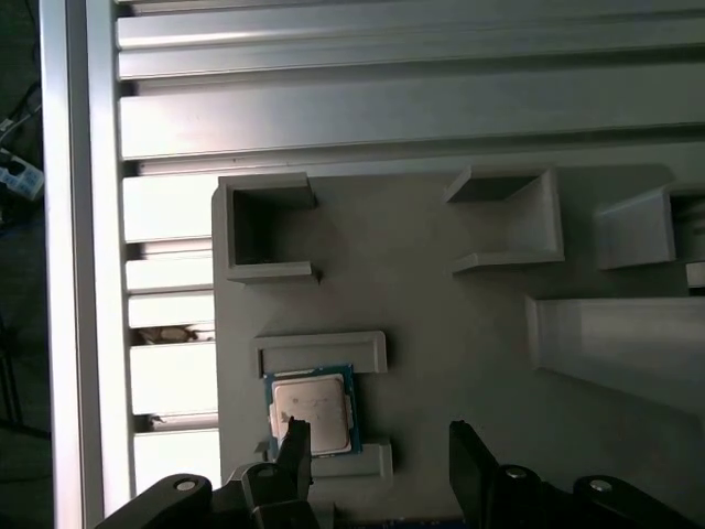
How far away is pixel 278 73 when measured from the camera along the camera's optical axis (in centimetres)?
21.0

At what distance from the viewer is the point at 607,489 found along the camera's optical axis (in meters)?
0.096

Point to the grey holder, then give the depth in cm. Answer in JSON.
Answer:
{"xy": [441, 331], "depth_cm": 19.6}

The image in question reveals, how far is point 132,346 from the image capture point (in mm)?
202

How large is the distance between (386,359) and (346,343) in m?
0.022

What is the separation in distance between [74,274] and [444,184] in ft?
0.582

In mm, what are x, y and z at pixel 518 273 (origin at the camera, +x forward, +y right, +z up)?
(198, 76, -2)

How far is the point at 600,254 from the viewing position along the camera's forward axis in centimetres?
19.8

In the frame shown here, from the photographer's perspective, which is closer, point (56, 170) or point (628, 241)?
point (628, 241)

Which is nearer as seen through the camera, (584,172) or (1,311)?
(584,172)

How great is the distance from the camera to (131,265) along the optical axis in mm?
204

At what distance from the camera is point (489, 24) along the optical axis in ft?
0.699

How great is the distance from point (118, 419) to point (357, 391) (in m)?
0.111

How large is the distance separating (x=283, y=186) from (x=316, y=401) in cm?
8.8

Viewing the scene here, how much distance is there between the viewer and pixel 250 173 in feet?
0.686

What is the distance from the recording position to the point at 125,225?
0.671ft

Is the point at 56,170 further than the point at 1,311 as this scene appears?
No

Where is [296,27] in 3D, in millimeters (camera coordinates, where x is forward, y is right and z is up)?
(212, -27, 119)
